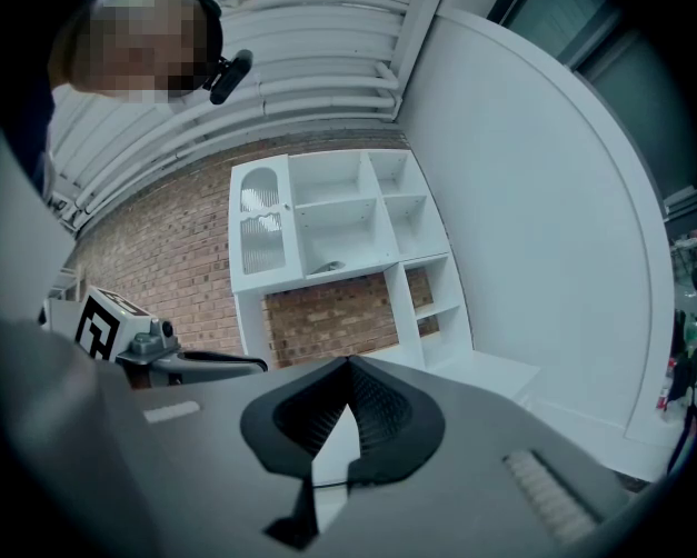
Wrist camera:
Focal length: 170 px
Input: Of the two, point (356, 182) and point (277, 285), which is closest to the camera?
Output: point (277, 285)
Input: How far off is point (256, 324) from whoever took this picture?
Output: 0.714 m
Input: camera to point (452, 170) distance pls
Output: 0.852 m
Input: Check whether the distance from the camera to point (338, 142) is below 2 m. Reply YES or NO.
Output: YES
